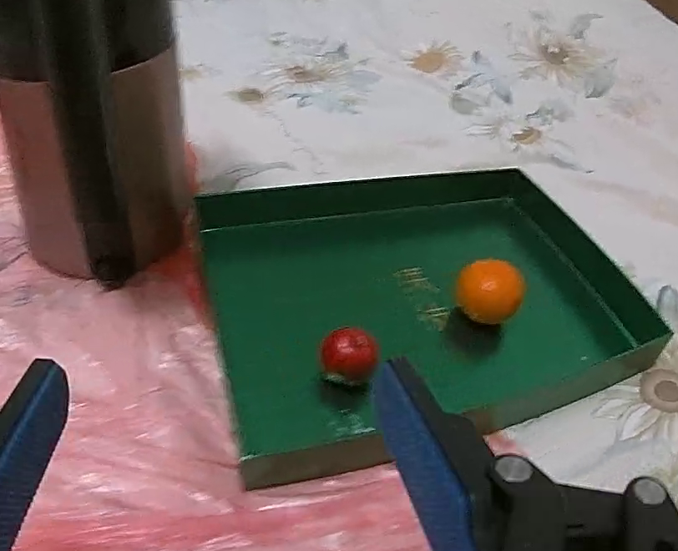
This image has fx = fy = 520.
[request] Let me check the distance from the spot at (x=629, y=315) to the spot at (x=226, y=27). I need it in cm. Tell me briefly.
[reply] Around 72.2 cm.
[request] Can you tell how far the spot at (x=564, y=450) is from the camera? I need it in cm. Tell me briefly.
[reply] That's 27.0 cm.
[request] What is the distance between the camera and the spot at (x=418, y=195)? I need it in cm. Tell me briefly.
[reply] 43.4 cm from the camera.
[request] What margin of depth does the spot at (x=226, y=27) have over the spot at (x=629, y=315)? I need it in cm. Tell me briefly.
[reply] 41.3 cm, approximately.
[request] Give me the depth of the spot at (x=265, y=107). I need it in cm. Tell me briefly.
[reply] Roughly 54.1 cm from the viewpoint.
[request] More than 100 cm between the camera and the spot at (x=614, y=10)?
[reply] no
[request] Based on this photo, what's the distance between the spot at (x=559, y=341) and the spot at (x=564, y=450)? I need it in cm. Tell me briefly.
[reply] Just about 9.1 cm.
